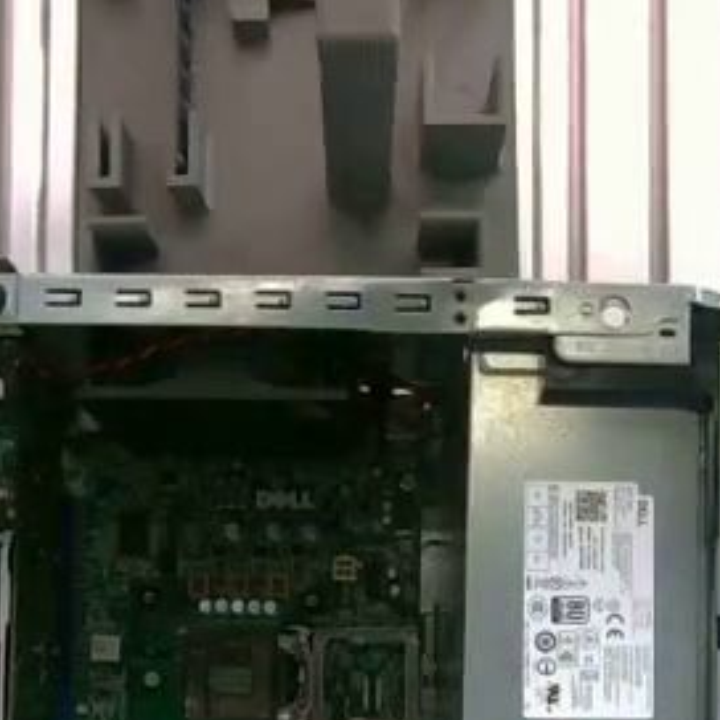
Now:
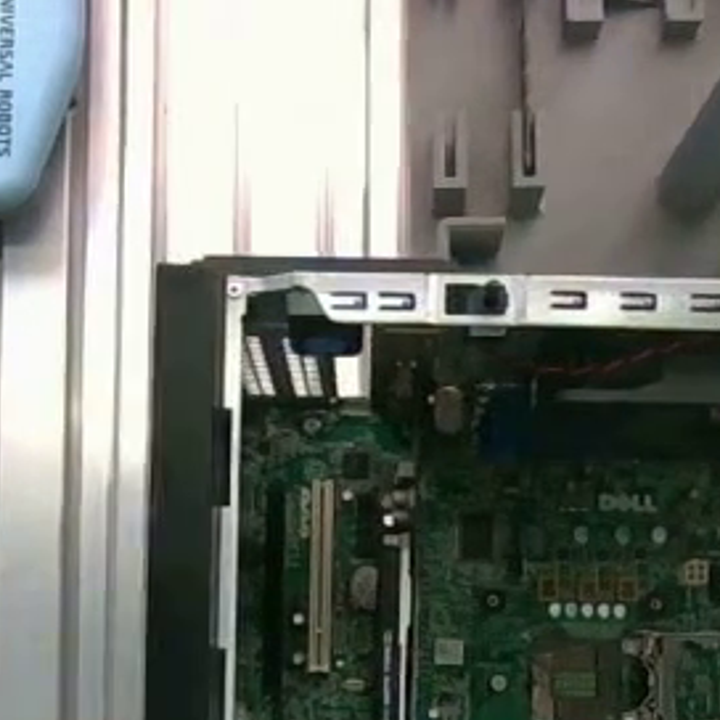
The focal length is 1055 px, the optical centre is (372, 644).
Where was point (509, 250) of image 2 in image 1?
[176, 247]
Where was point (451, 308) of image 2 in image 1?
out of view
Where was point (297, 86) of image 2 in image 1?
out of view
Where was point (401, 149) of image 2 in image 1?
[74, 148]
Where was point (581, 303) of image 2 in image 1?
[76, 300]
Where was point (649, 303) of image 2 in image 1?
[144, 299]
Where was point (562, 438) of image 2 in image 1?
[146, 435]
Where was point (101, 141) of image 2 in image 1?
out of view
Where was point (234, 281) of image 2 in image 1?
out of view
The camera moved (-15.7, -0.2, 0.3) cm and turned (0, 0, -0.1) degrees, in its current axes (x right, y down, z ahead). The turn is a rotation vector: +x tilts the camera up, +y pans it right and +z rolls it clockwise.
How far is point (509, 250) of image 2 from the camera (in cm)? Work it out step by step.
In image 1: (176, 247)
Lens distortion: small
Corrected for the turn = (176, 247) rotated by (0, 0, 0.1) degrees = (177, 247)
Shift in x = 177 - 509 = -332 px
Pixels from centre = 177 - 372 = -195 px
Depth = (focal length × move right - pixels from centre × move ahead) / shift = (1055 × (-15.7) - (-195) × 0.3) / (-332) = (-16563.5 - (-58.5)) / (-332) = -16505 / (-332) = 49.7 cm
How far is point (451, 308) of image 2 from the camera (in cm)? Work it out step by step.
In image 1: out of view, so can't triangulate
Depth by eye ≈ 32.7 cm
